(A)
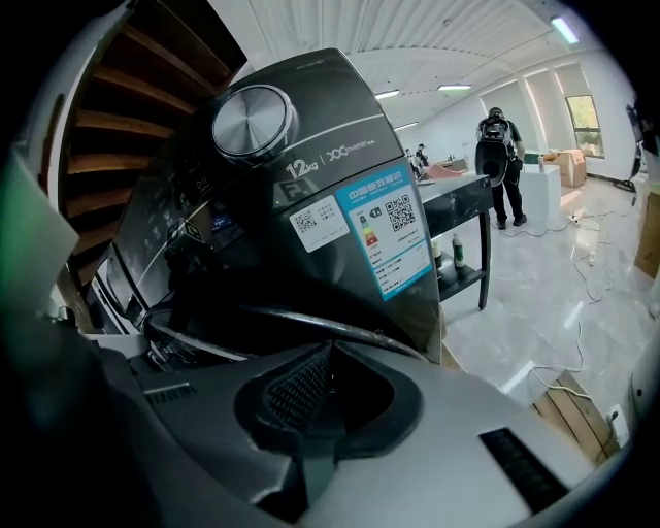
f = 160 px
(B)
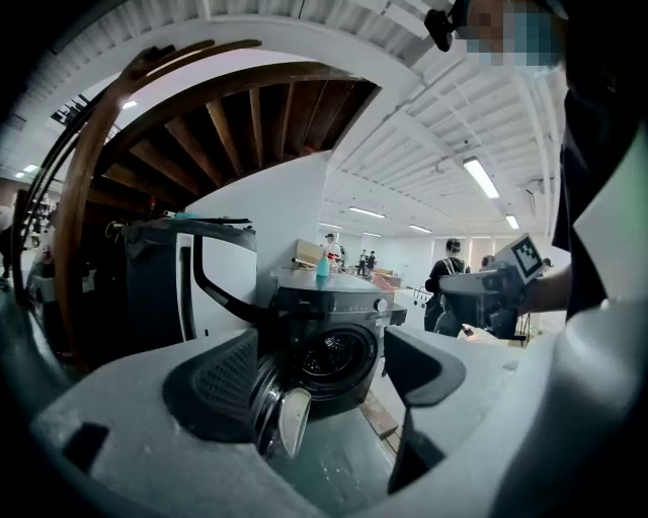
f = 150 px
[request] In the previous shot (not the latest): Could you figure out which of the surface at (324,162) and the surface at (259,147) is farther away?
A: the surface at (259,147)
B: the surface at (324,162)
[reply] B: the surface at (324,162)
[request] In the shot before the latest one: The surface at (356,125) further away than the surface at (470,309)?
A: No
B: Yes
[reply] A: No
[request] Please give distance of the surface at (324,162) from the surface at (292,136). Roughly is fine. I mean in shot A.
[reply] 30 millimetres
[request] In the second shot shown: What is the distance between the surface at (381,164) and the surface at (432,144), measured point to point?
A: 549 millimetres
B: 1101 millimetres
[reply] B: 1101 millimetres
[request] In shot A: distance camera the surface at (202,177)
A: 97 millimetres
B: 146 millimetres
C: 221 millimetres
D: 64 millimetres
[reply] A: 97 millimetres
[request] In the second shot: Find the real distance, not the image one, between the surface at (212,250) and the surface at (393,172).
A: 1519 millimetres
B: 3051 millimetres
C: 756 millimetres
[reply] B: 3051 millimetres
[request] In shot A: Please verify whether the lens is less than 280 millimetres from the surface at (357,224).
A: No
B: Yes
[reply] B: Yes
